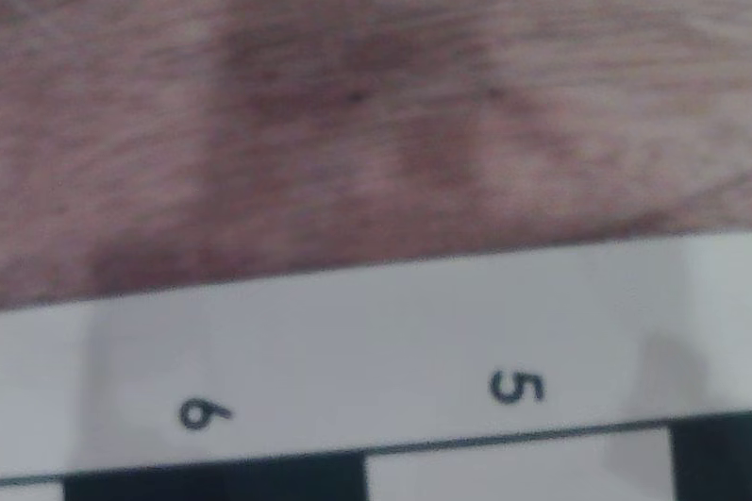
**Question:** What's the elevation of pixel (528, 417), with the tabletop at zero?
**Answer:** approx. 0.0 centimetres

